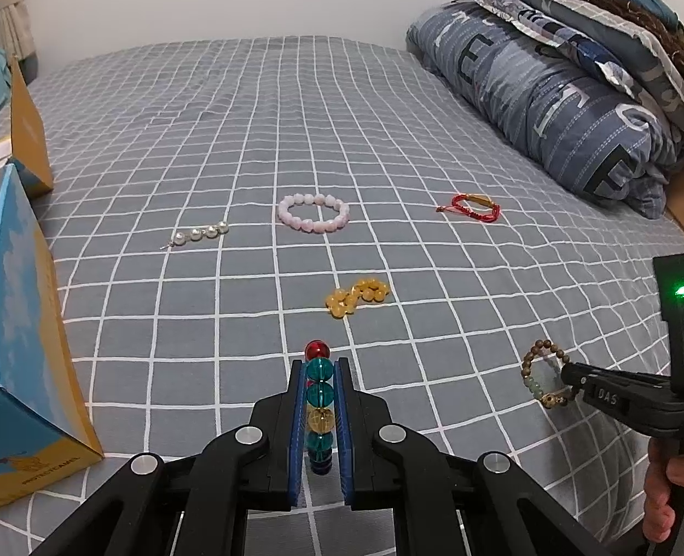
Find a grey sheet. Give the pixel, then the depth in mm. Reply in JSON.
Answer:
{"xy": [222, 113], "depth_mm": 553}

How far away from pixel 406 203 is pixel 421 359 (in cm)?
21.1

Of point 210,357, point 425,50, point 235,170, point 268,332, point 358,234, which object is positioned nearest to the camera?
point 210,357

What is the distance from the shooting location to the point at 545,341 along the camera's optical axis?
0.850ft

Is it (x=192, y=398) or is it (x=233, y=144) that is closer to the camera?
(x=192, y=398)

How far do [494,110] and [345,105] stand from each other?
0.367m

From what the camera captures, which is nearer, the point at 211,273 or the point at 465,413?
the point at 465,413

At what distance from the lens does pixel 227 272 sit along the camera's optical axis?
27.3 centimetres

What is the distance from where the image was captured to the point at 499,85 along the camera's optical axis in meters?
0.630

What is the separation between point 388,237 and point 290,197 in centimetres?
11.3

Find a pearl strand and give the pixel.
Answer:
[201,235]

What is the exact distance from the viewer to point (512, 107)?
60.9cm

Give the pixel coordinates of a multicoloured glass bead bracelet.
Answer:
[319,398]

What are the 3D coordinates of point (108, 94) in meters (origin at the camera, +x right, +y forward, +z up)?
(-0.594, 0.620, 0.491)

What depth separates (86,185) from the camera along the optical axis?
13.60 inches

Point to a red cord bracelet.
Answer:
(474, 204)

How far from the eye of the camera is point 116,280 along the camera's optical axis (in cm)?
24.6

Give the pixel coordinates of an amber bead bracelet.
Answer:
[358,295]

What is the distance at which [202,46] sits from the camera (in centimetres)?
82.4

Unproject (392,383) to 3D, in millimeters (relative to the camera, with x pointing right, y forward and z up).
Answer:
(37, 231, -75)

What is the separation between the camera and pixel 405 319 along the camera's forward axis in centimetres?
27.2

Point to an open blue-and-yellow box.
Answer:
[25, 326]

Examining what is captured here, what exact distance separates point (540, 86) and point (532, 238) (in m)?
0.414
